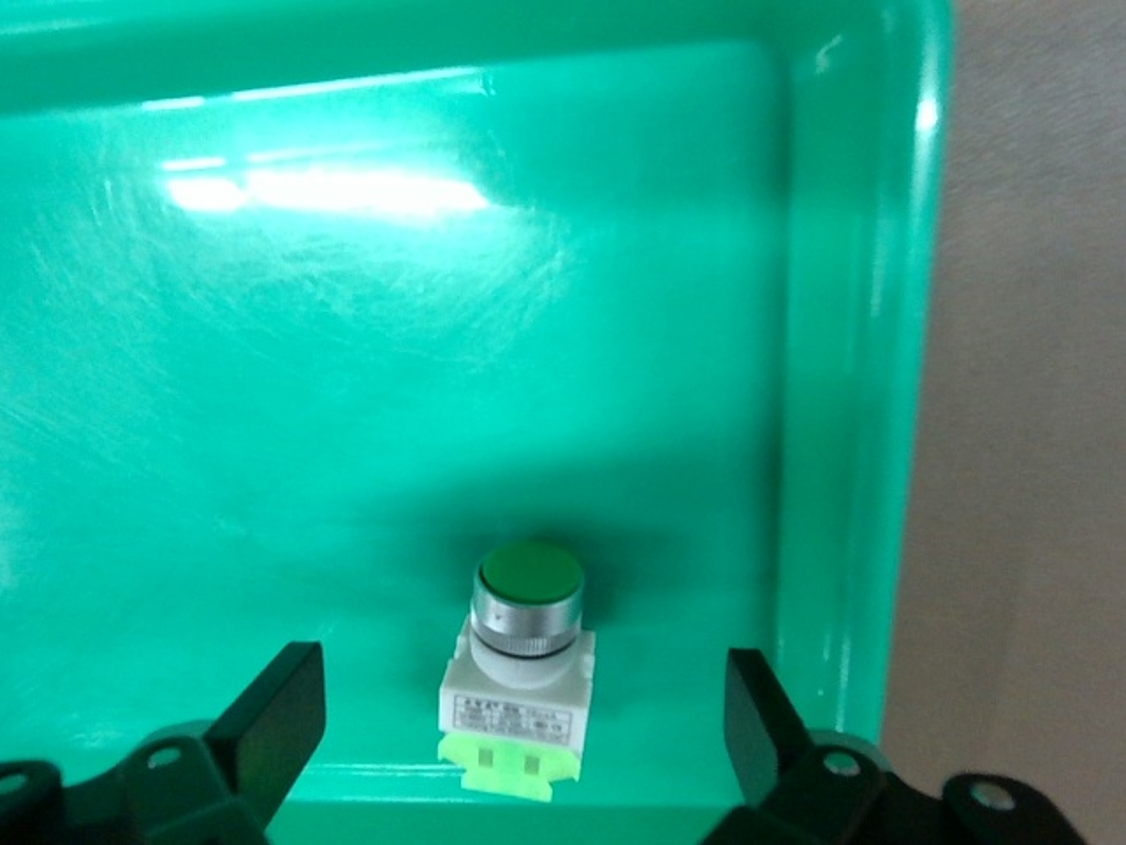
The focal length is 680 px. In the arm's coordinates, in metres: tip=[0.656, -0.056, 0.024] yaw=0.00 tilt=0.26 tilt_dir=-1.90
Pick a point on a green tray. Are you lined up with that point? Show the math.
Green tray: at (389, 289)
Spot straight below the gripper: (525, 687)
Offset right in the picture ≈ -0.031 m
Offset up in the picture ≈ 0.093 m
Picture right, in the arm's axes = (cos(yaw), sin(yaw)) = (cos(0.00), sin(0.00)) = (1.000, 0.000)
Picture up, in the arm's axes = (-sin(yaw), cos(yaw)) = (0.000, 1.000)
Move = offset right × picture right + offset up × picture up = -0.031 × (1.000, 0.000) + 0.093 × (0.000, 1.000) = (-0.031, 0.093) m
Goal = tip + move = (0.656, -0.056) + (-0.031, 0.093) = (0.625, 0.037) m
Length of the move = √((-0.031)² + 0.093²) = 0.098 m
Lined up (within 0.02 m)? 0.098 ≥ 0.02, so no
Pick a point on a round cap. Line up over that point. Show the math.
Round cap: at (525, 615)
Spot straight below the gripper: (525, 687)
Offset right in the picture ≈ 0.001 m
Offset up in the picture ≈ 0.023 m
Picture right, in the arm's axes = (cos(yaw), sin(yaw)) = (cos(0.00), sin(0.00)) = (1.000, 0.000)
Picture up, in the arm's axes = (-sin(yaw), cos(yaw)) = (0.000, 1.000)
Move = offset right × picture right + offset up × picture up = 0.001 × (1.000, 0.000) + 0.023 × (0.000, 1.000) = (0.001, 0.023) m
Goal = tip + move = (0.656, -0.056) + (0.001, 0.023) = (0.657, -0.033) m
Length of the move = √(0.001² + 0.023²) = 0.023 m
Lined up already (within 0.02 m)? 0.023 ≥ 0.02, so no
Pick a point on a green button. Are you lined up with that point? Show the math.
Green button: at (530, 573)
Spot straight below the gripper: (525, 687)
Offset right in the picture ≈ 0.001 m
Offset up in the picture ≈ 0.027 m
Picture right, in the arm's axes = (cos(yaw), sin(yaw)) = (cos(0.00), sin(0.00)) = (1.000, 0.000)
Picture up, in the arm's axes = (-sin(yaw), cos(yaw)) = (0.000, 1.000)
Move = offset right × picture right + offset up × picture up = 0.001 × (1.000, 0.000) + 0.027 × (0.000, 1.000) = (0.001, 0.027) m
Goal = tip + move = (0.656, -0.056) + (0.001, 0.027) = (0.657, -0.029) m
Length of the move = √(0.001² + 0.027²) = 0.027 m
Lined up (within 0.02 m)? 0.027 ≥ 0.02, so no
